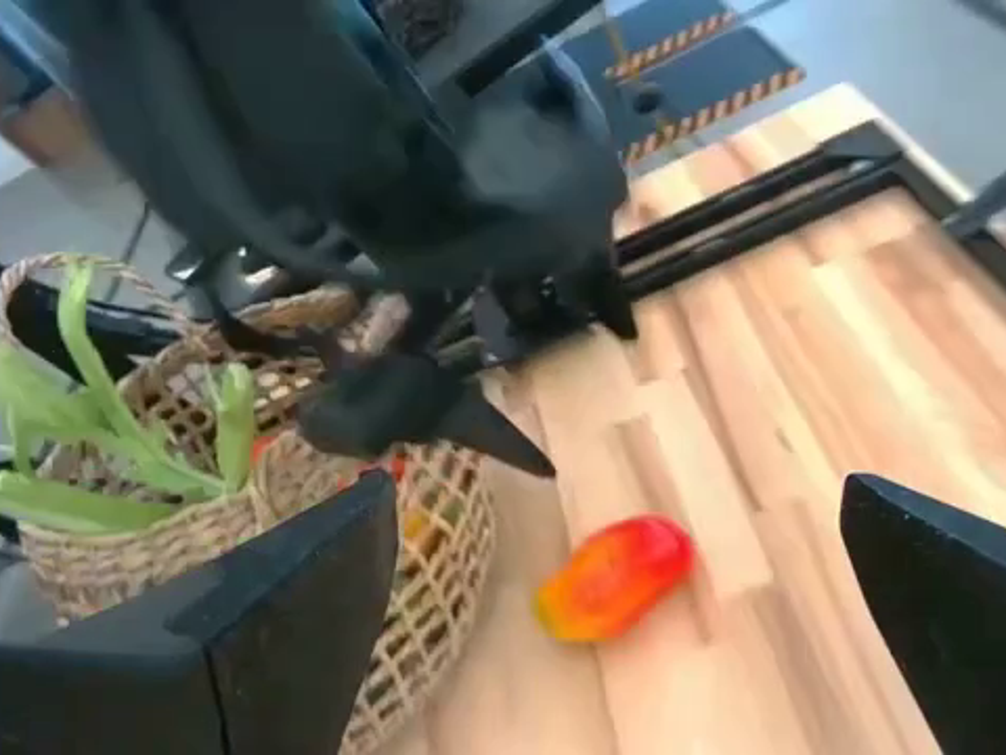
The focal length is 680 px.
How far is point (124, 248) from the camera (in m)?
3.355
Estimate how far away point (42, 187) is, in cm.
441.1
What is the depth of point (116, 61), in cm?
14.6
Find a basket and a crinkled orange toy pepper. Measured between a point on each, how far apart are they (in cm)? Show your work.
Basket: at (95, 569), depth ≈ 39.1 cm
Crinkled orange toy pepper: at (629, 563), depth ≈ 45.9 cm
Difference in the image plane ≈ 31.7 cm
Depth difference = 45.9 - 39.1 = 6.8 cm
Total distance = sqrt(difference in the image plane^2 + depth difference^2) = sqrt(31.7^2 + 6.8^2) = 32.4 cm
